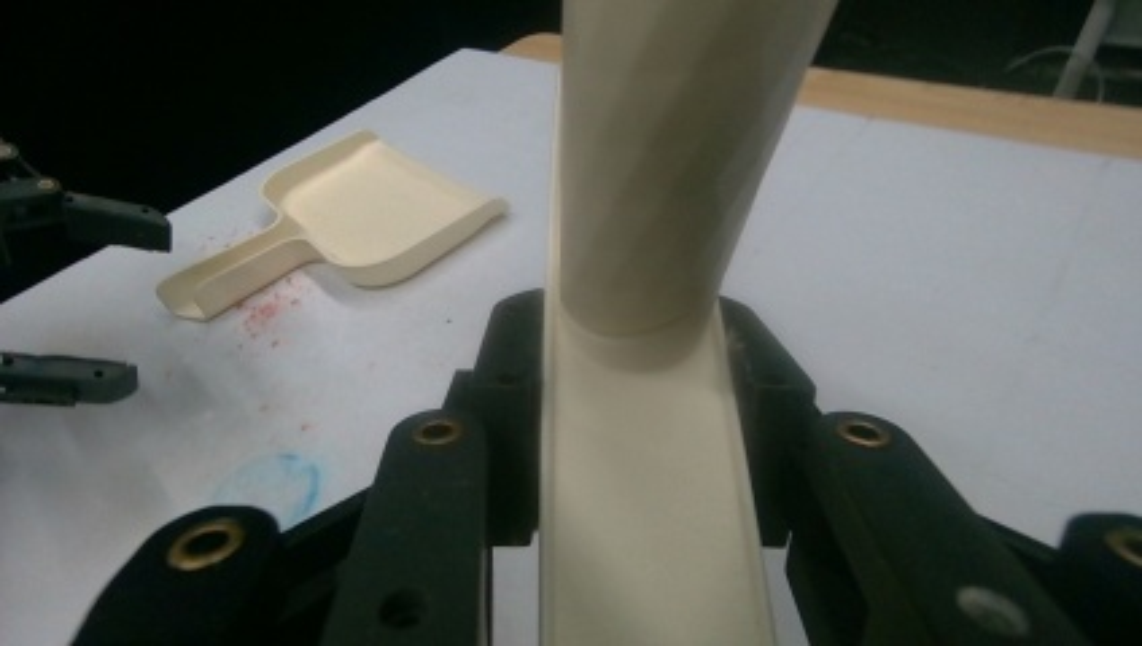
In real life, the handle is about 89 mm long.
